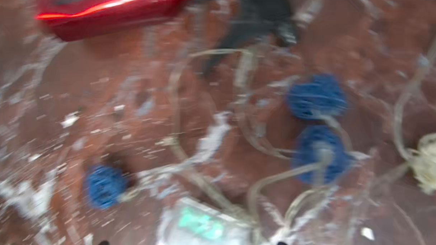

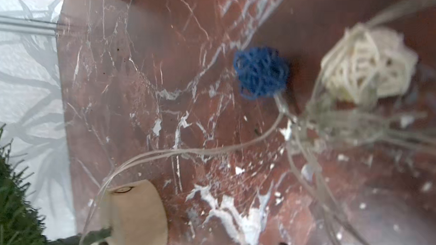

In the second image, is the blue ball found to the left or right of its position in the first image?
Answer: right
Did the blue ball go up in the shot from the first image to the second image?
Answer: yes
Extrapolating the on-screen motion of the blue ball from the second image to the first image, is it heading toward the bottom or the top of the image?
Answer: the bottom
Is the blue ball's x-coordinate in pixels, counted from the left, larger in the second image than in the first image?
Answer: yes
